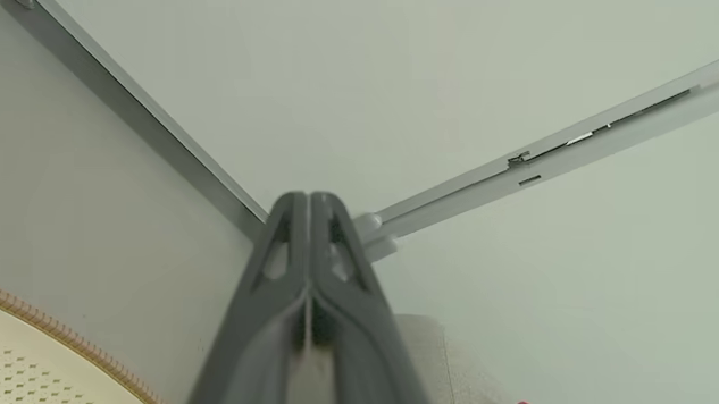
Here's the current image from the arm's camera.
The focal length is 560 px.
Q: How much distance separates the camera from the spot at pixel 617,129 in mm? Number only.
A: 862
Q: What distance is the spot at pixel 189,111 from the camera at in mm? Number only.
A: 794
Q: In this picture, how far from the camera is the spot at pixel 545,269 in mm? Number only.
A: 1068
